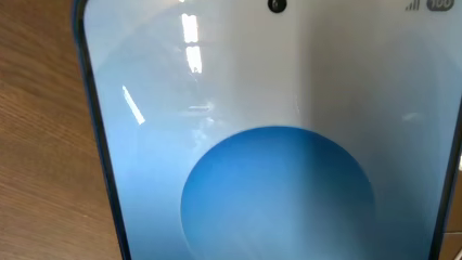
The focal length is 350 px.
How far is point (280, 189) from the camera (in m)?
0.079
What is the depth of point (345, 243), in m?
0.084
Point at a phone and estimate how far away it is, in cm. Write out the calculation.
Pixel: (280, 83)
Edges: (103, 169), (456, 169)
Size in the image = 456 - 103 = 353 px
True size ≈ 7.6 cm
Depth = focal length * true size / size in the image = 350 * 7.6 / 353 = 7.5 cm
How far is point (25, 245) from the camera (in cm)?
25.6
